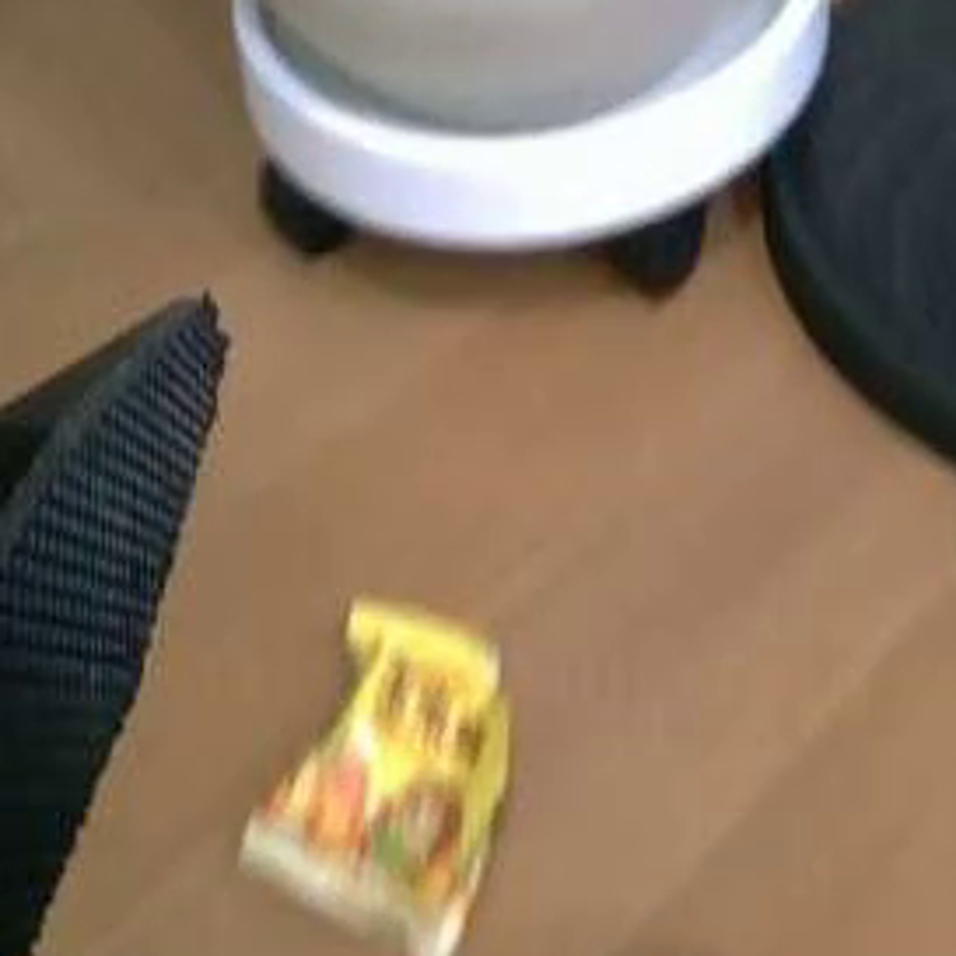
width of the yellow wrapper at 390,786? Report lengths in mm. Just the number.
88
